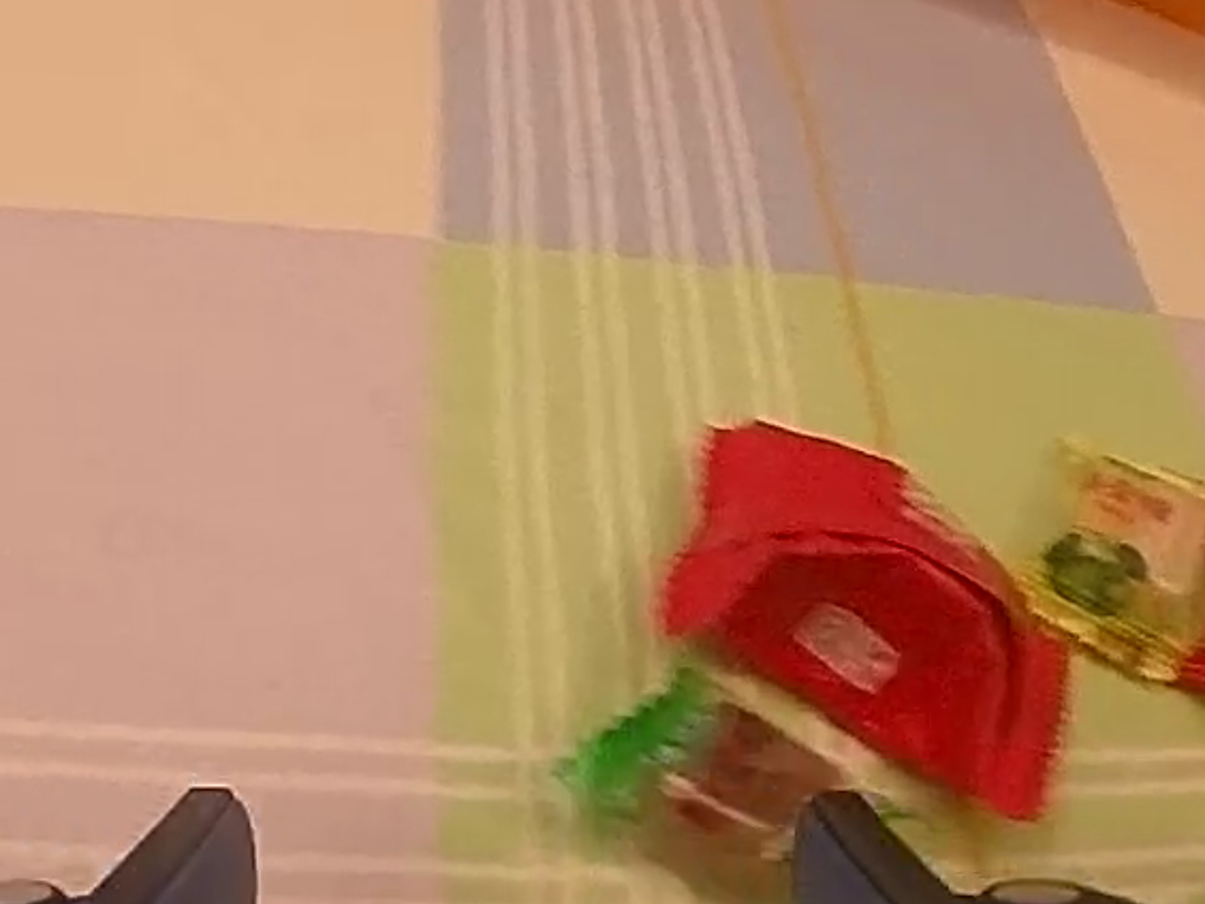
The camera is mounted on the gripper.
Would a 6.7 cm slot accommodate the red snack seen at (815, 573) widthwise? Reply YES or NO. YES
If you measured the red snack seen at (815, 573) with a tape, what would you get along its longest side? 6.2 cm
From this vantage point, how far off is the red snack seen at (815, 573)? 22.0 cm
